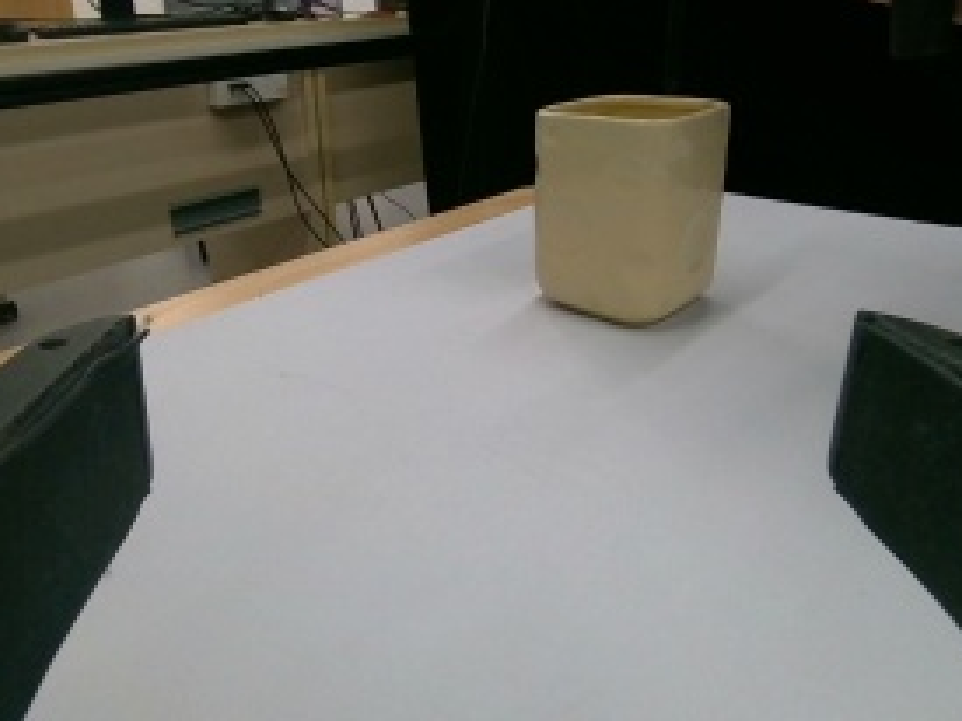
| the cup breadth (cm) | 9.4 |
